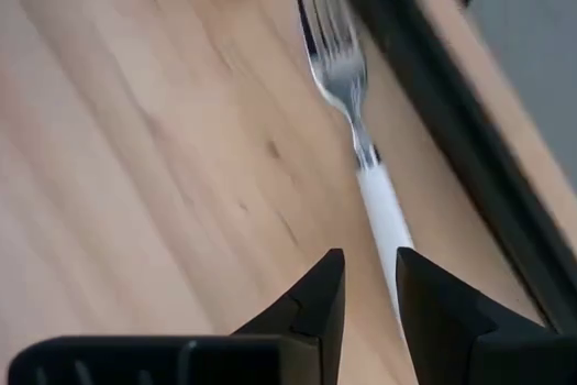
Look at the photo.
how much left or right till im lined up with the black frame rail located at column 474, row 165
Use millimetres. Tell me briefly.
46 mm right, roughly.
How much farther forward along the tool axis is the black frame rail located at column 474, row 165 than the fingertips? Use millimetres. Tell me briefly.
50 mm forward.
